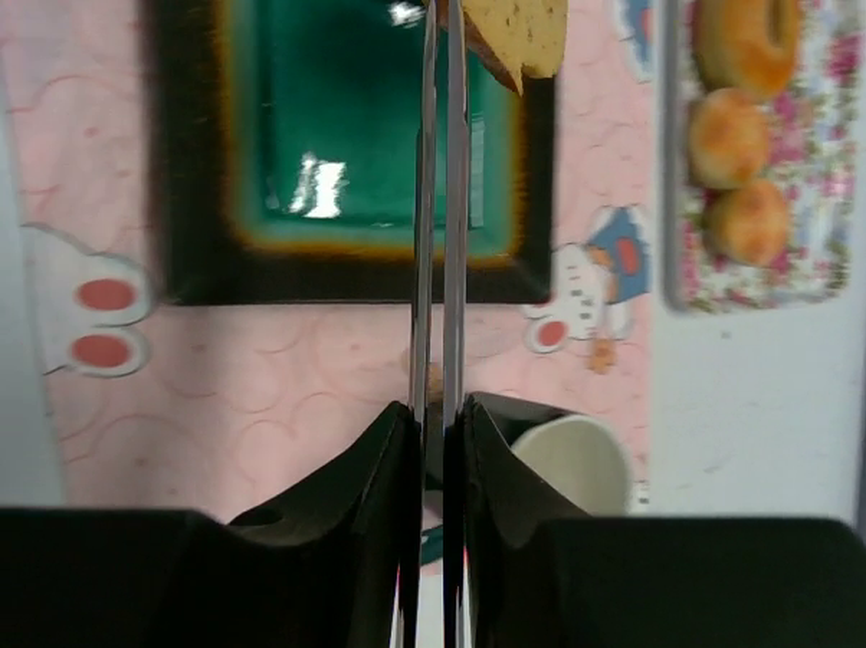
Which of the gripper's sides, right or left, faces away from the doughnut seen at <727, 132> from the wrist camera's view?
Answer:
Left.
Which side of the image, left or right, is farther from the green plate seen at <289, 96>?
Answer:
Right.
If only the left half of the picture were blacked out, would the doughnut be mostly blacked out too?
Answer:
No.
